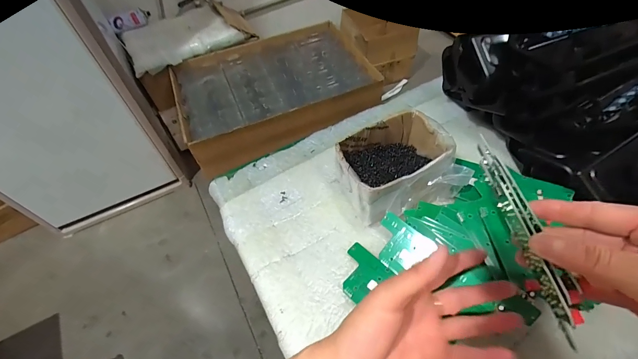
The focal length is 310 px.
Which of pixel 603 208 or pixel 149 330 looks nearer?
pixel 603 208

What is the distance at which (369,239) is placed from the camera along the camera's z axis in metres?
0.383

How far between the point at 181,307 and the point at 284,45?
42.31 inches

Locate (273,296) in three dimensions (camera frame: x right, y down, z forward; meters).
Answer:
(-0.050, 0.129, 0.345)

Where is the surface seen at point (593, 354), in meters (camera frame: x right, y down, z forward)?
(0.259, 0.165, 0.295)

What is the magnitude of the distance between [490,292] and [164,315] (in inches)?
46.24

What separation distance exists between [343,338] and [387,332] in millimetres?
32

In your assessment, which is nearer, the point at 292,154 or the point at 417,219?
the point at 417,219

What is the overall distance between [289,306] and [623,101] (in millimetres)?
460

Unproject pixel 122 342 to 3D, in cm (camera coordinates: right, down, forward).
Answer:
(-69.1, 57.2, 110.0)

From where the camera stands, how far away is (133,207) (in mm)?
1411

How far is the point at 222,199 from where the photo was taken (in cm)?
43.1

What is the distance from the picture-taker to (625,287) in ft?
0.518

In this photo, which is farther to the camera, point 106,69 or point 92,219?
point 92,219

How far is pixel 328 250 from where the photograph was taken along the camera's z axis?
37.4cm

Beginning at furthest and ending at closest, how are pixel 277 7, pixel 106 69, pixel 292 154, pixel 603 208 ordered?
1. pixel 277 7
2. pixel 106 69
3. pixel 292 154
4. pixel 603 208

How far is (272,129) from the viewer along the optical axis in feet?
3.403

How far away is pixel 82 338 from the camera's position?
3.599ft

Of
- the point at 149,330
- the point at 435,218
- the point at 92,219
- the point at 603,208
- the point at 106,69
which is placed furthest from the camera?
the point at 92,219

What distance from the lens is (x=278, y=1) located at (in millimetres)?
1666

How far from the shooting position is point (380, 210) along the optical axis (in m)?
0.370

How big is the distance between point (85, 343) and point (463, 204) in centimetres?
133.0

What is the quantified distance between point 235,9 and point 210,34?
0.403 m
